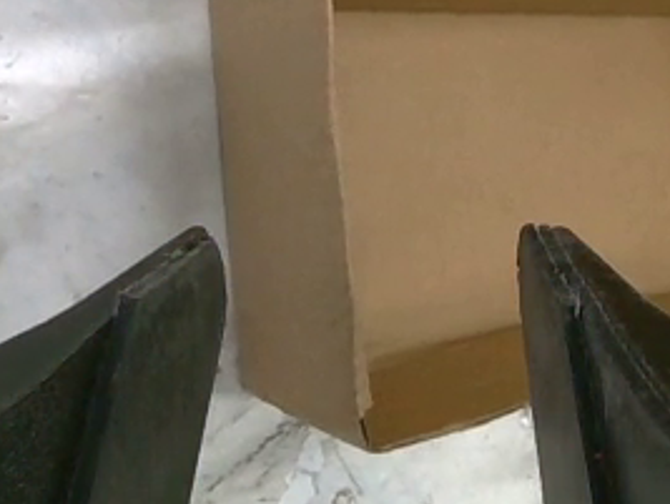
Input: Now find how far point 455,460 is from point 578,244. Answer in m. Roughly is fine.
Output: 0.14 meters
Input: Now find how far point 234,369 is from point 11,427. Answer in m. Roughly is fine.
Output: 0.15 meters
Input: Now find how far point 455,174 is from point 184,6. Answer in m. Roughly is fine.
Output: 0.08 meters
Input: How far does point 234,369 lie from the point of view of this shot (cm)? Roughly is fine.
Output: 23 centimeters
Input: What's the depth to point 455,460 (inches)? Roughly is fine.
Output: 10 inches
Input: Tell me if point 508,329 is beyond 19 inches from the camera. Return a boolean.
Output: false
